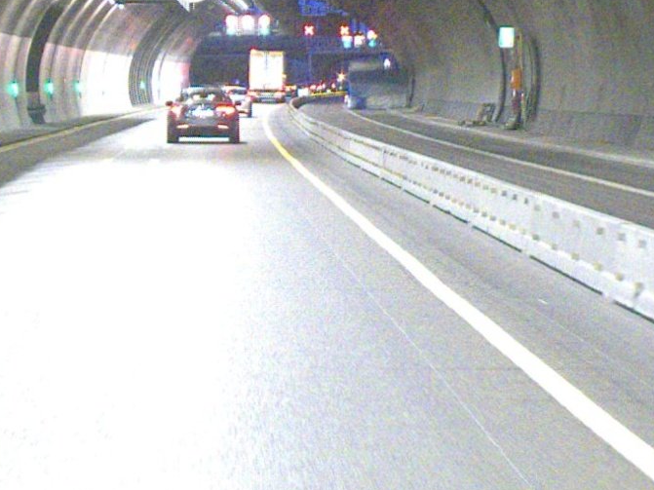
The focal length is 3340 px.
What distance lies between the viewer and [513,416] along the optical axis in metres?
15.4

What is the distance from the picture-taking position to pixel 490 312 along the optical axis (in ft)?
73.6

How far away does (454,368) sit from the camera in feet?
59.7

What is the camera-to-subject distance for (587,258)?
1051 inches

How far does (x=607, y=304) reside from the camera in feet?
76.7
